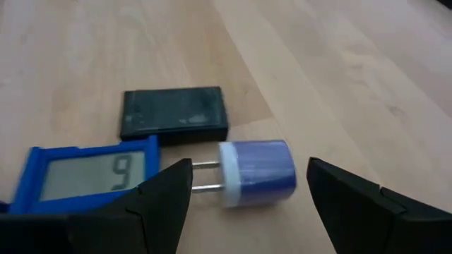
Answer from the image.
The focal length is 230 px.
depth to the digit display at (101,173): 0.112 metres
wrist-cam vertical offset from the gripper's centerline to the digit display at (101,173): down 0.005 metres
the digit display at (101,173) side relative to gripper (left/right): left
